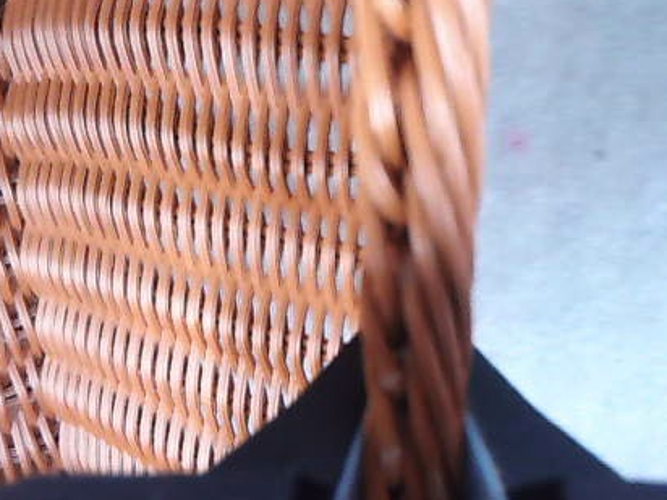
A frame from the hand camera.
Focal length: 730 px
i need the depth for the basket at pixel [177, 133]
~19.7 cm
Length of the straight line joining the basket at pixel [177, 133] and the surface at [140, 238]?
~3.4 cm
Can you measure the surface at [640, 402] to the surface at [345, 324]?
~21.7 cm
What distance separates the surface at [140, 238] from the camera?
~21.3 cm
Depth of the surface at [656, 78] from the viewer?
~30.8 cm
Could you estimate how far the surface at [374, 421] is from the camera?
~9.4 cm
